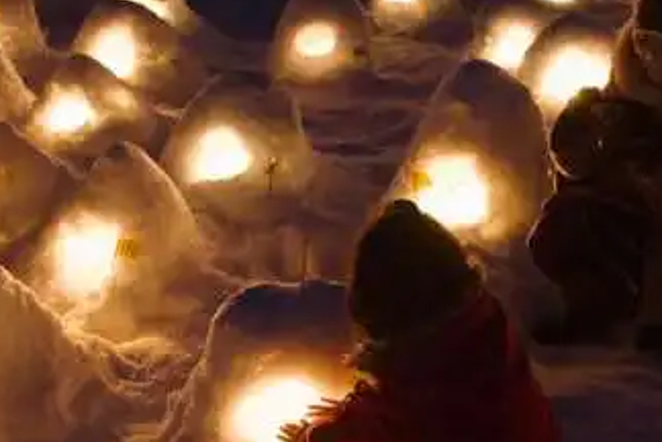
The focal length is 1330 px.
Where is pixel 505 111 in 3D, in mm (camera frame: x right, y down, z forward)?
(743, -463, 5659)

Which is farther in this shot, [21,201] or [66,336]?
[21,201]

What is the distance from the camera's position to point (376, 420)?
3.42m

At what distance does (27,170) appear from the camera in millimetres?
6097

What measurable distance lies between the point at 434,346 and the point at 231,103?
325 cm

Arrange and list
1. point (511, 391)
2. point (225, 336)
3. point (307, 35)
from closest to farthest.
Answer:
point (511, 391)
point (225, 336)
point (307, 35)

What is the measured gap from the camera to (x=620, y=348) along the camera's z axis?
4.88 metres

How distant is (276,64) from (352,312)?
5.18m

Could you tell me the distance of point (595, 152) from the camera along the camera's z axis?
4693mm

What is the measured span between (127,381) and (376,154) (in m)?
2.60

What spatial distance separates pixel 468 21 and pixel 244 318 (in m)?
5.68

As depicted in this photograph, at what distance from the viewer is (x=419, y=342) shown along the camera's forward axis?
328 centimetres

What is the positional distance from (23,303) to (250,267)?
1.32 m

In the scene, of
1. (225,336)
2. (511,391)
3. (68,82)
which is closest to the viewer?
(511,391)

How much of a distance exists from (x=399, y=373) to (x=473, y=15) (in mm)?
6619

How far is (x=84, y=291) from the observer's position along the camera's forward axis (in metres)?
5.37

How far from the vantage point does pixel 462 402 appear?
333 centimetres

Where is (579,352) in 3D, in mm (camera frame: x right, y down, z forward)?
(921, 489, 4881)

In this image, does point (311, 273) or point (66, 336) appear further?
point (311, 273)

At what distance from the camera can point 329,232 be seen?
19.5 ft

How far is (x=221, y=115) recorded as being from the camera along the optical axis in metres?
6.30

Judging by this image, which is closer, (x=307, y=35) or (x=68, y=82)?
(x=68, y=82)

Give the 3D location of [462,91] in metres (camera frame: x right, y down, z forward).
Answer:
(0.56, -0.55, 5.70)
